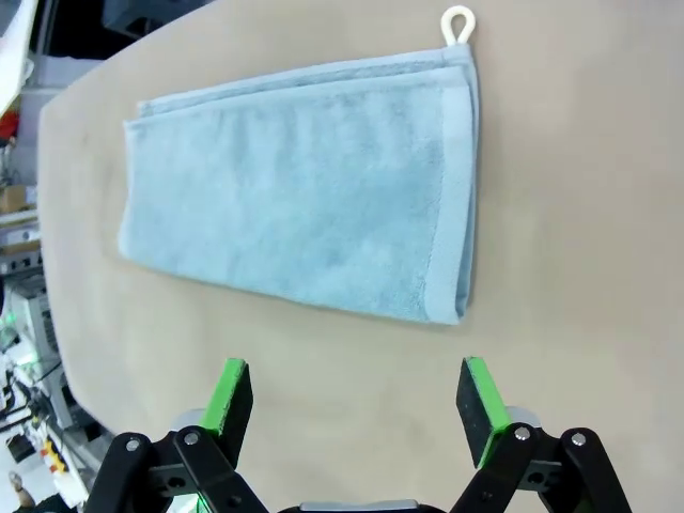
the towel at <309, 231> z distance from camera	0.284 meters
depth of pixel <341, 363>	0.296 meters
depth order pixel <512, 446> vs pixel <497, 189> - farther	pixel <497, 189>
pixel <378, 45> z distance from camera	0.233 meters
